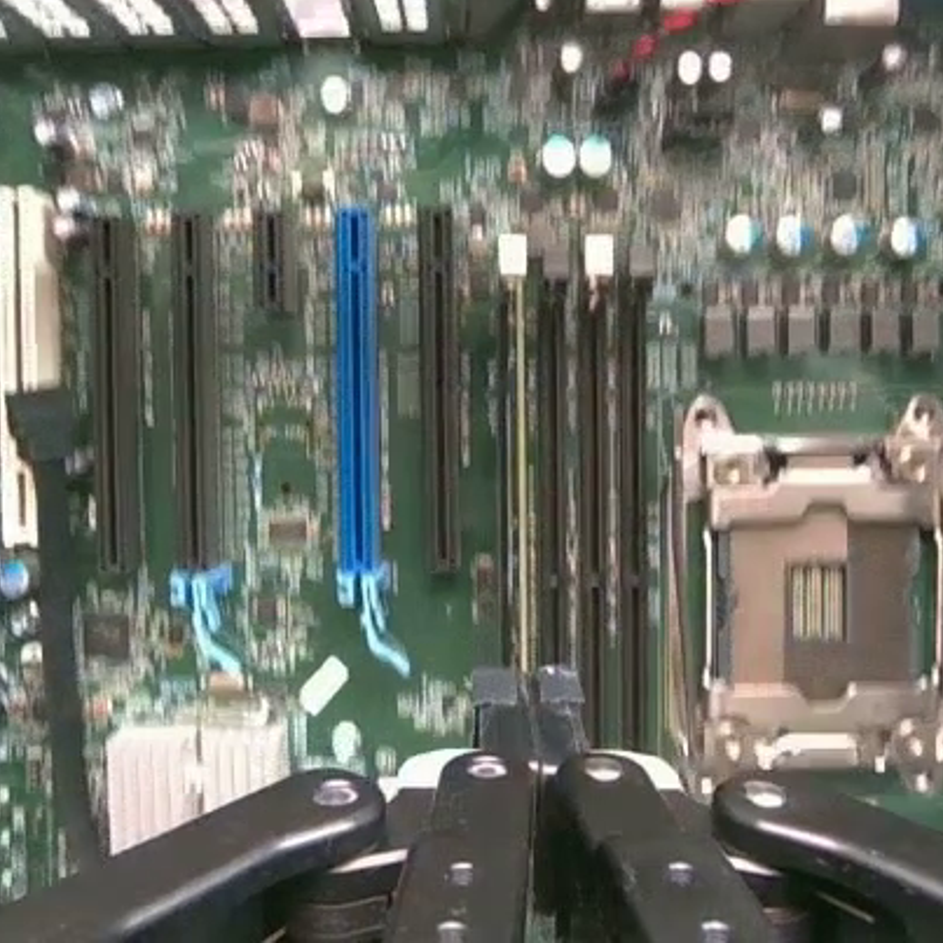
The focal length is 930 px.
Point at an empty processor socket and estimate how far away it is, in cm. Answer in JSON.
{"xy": [824, 572], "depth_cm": 23.4}
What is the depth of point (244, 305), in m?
0.24
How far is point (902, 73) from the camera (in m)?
0.23
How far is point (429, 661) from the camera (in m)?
0.24
